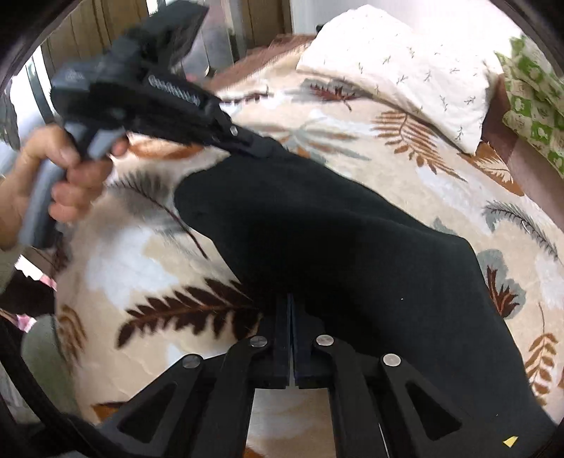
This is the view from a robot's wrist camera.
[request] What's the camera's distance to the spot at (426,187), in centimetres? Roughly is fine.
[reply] 20 centimetres.
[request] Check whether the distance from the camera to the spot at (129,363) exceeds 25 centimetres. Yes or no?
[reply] No.
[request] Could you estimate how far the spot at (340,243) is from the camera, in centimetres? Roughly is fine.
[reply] 12 centimetres.
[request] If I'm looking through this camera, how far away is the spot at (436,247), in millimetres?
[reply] 131 millimetres.
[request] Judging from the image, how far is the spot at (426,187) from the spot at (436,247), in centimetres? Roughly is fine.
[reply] 10 centimetres.
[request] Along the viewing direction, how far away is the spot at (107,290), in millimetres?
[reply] 146 millimetres.
